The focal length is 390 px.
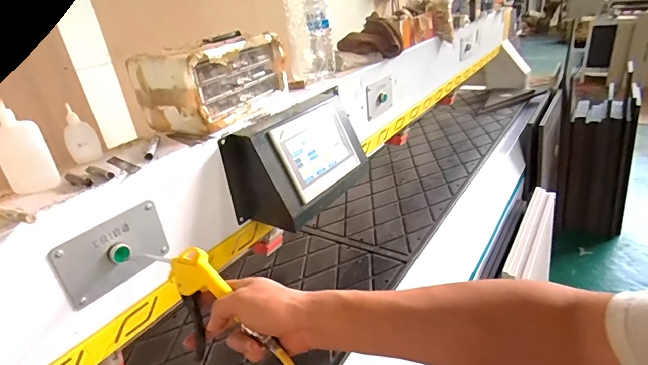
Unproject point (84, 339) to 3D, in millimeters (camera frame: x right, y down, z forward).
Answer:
(-338, 222, 557)

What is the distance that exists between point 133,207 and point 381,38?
822 millimetres

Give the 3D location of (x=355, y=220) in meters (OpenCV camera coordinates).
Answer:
(0.103, 0.123, 1.288)

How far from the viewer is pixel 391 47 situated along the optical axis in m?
1.129

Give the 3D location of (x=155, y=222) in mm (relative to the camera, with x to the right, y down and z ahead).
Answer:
(-262, 63, 614)

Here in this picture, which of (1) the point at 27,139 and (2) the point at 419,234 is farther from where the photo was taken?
(2) the point at 419,234

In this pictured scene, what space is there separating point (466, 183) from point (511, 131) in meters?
0.660

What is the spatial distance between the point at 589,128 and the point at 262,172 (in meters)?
2.267

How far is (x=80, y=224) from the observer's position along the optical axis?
522 millimetres

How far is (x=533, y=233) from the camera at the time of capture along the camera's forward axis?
5.715ft

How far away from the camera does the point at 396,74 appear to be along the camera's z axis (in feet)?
3.928

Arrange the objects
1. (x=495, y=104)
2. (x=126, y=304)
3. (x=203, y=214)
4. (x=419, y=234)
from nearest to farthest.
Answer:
1. (x=126, y=304)
2. (x=203, y=214)
3. (x=419, y=234)
4. (x=495, y=104)

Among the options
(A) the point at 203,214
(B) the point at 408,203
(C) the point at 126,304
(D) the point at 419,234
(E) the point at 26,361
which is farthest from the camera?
(B) the point at 408,203

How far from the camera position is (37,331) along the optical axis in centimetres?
51.3

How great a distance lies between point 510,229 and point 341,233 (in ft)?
3.115

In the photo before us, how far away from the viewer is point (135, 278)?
59.8 cm

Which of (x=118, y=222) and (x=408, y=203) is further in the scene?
(x=408, y=203)

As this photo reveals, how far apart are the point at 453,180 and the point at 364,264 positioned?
22.80 inches

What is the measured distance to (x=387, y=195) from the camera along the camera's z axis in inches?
54.72

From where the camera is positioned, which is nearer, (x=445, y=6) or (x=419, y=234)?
(x=419, y=234)

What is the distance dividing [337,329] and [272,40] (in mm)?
625

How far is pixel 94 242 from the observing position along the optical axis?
541 mm

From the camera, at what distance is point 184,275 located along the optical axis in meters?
0.484
